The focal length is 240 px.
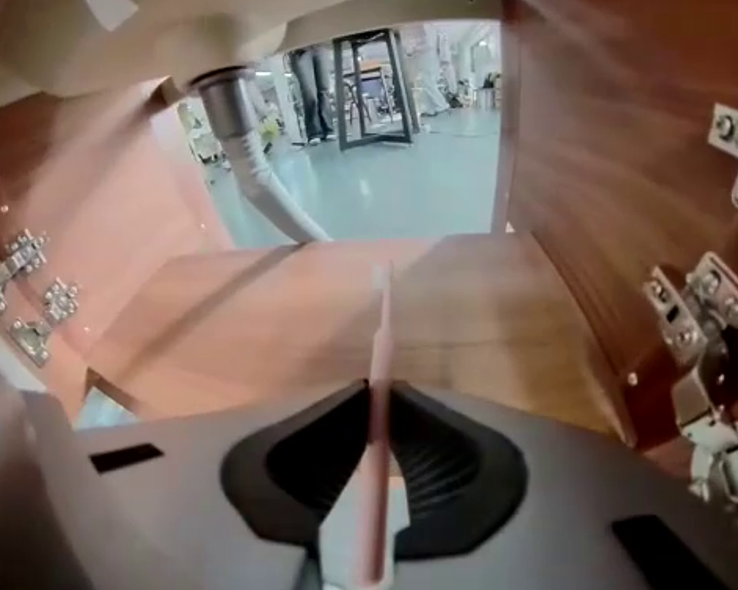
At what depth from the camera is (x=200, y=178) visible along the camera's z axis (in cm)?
36.5

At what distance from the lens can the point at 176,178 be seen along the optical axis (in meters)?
0.321

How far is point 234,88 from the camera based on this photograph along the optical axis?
0.406 feet

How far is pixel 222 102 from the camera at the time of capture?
127mm

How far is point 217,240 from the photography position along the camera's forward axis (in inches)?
17.34

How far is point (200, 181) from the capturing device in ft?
1.200

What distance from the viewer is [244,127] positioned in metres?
0.145

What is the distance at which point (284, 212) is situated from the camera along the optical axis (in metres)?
0.229

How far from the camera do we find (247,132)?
14.9 centimetres
